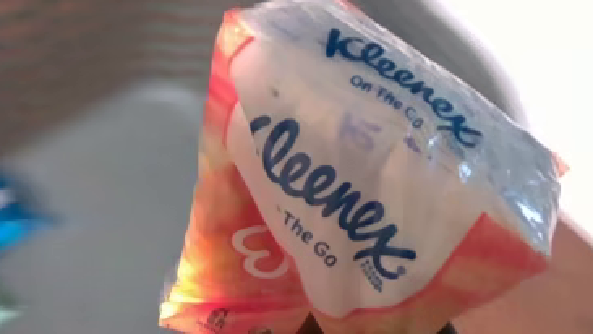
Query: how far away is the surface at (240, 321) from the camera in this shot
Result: 0.098 m
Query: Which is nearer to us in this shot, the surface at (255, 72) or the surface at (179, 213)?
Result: The surface at (255, 72)
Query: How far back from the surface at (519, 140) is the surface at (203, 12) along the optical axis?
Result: 0.344 m
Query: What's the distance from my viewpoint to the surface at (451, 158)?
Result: 0.069 m
